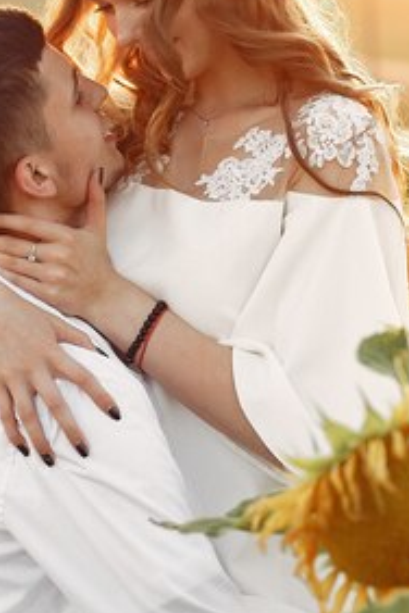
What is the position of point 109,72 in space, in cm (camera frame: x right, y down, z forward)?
(-16, -38, 289)

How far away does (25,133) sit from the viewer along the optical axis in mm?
2335

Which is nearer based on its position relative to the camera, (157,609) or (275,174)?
(157,609)

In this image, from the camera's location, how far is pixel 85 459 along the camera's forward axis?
2.01 metres

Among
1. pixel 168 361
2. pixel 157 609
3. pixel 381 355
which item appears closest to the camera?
pixel 381 355

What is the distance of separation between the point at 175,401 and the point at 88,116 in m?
0.41

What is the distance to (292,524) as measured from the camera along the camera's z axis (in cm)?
136

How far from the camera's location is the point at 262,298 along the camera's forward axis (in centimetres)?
236

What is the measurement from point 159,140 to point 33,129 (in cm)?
41

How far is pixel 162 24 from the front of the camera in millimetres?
2585

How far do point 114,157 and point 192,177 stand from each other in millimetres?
128

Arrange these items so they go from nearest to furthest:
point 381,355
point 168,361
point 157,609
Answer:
point 381,355, point 157,609, point 168,361

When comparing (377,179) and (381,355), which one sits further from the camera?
(377,179)

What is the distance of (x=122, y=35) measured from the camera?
2564mm

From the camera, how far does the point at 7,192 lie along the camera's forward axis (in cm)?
237

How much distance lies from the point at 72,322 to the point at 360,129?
1.70 ft

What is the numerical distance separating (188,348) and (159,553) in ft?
1.40

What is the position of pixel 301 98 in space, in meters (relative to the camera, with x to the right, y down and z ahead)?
(0.14, -0.31, 2.61)

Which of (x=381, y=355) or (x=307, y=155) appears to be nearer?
(x=381, y=355)

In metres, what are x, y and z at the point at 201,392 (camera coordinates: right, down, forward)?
(0.00, 0.11, 2.27)

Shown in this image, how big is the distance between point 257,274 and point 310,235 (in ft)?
0.36

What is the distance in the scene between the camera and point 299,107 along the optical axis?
2.58 meters

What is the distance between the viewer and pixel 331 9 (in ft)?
9.62
